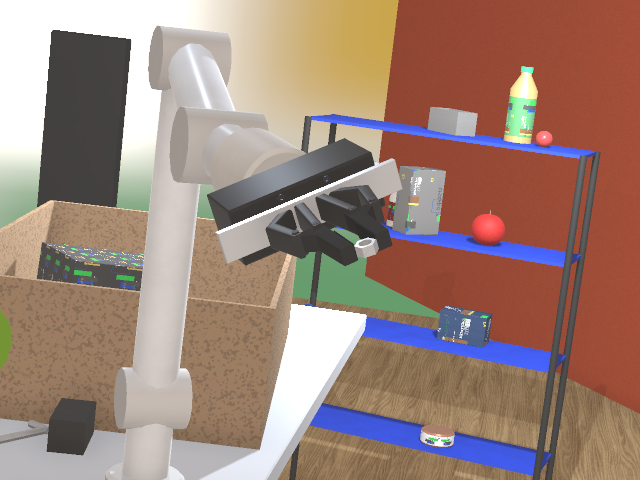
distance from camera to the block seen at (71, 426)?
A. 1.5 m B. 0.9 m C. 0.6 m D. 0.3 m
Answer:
A
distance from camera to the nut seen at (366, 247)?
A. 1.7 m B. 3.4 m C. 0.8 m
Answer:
C
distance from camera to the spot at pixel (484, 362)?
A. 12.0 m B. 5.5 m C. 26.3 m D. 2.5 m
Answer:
B
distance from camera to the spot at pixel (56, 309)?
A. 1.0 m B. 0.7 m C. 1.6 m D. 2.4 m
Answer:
C
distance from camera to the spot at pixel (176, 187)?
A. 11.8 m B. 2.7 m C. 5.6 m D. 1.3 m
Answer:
D
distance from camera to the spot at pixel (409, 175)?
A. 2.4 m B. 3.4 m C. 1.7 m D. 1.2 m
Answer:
B
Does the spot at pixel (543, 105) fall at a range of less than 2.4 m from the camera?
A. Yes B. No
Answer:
B
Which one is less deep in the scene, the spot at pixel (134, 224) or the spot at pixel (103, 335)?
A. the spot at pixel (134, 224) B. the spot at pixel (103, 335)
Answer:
B
